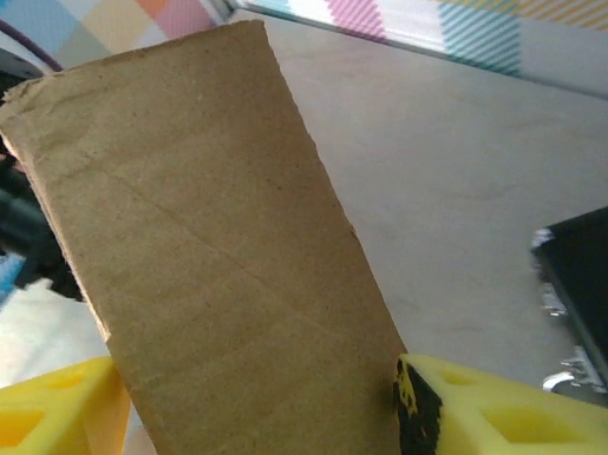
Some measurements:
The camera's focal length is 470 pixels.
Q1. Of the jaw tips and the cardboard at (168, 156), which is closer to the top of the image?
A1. The cardboard at (168, 156) is closer to the top edge than the jaw tips.

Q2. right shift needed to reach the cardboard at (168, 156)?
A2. no

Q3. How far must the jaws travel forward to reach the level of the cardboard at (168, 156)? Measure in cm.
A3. About 1.6cm, forward only.

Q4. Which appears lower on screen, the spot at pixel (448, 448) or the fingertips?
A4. In the picture, the spot at pixel (448, 448) appears lower than the fingertips.

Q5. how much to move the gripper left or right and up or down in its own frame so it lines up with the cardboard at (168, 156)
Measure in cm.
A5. Move 1.8cm left and 4.2cm up.

